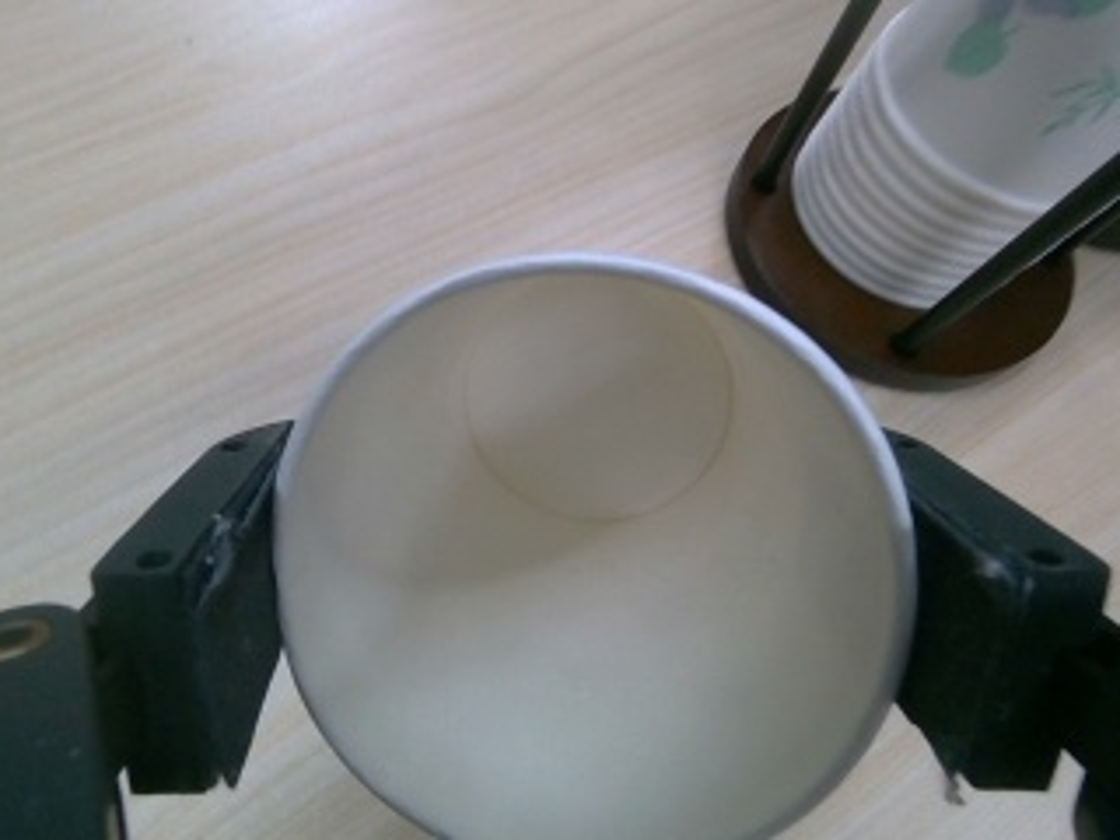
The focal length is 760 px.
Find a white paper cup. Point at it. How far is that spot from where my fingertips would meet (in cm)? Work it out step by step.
Where the fingertips would meet: pixel (552, 470), depth ≈ 11.4 cm
White paper cup: pixel (596, 544), depth ≈ 12.8 cm
Ahead = object depth − fingertip depth = 12.8 − 11.4 = 1.4 cm
Right of the fingertips ≈ 0.9 cm
Down from the fingertips ≈ 1.3 cm
Total distance = √(ahead² + right² + down²) = √(1.4² + 0.9² + 1.3²) = 2.1 cm
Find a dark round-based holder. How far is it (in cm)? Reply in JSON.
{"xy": [845, 316], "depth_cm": 21.9}
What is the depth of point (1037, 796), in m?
0.185
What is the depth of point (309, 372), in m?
0.211
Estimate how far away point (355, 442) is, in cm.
9.2
